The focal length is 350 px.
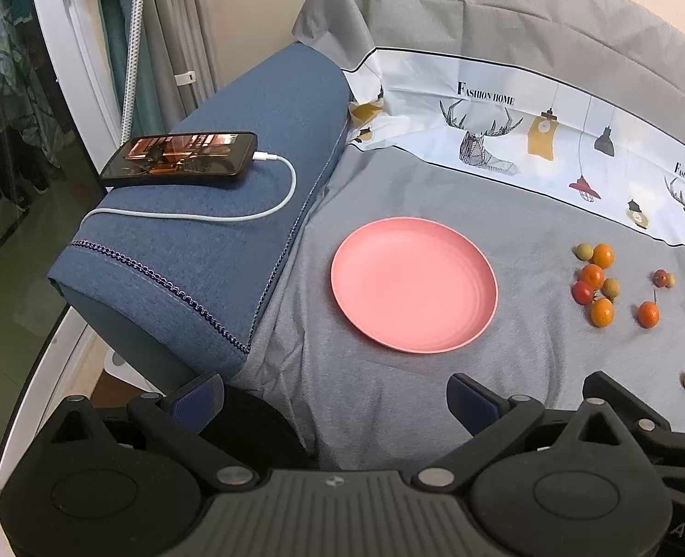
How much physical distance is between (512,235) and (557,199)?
6.53 inches

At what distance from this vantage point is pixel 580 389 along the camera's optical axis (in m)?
0.307

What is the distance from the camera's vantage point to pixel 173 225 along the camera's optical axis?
25.5cm

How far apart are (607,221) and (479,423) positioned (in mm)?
605

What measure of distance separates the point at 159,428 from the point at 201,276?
0.644ft

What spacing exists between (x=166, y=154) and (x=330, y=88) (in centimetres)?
31.5

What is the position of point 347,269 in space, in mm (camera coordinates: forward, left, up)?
(398, -5, 11)

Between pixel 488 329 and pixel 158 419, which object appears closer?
pixel 158 419

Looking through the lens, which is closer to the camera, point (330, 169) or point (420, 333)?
point (420, 333)

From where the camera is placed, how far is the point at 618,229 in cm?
47.5

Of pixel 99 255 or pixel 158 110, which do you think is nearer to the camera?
pixel 99 255

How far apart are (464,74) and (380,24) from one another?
0.191 meters

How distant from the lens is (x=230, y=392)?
302mm

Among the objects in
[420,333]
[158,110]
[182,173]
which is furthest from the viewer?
[158,110]

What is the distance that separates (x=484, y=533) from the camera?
4.2cm

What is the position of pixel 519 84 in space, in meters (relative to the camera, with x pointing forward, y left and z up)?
(0.521, -0.342, 0.378)

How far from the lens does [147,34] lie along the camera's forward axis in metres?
0.527

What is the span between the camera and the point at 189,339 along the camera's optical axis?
23.6 cm

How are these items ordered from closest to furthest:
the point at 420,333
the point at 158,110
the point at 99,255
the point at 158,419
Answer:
the point at 158,419 < the point at 99,255 < the point at 420,333 < the point at 158,110

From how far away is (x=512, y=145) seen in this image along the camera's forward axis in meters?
0.591

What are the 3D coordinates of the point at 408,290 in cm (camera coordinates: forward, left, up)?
(39.2, -7.6, -1.4)

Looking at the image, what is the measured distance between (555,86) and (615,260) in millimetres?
354

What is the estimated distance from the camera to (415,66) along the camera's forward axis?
57.0 centimetres
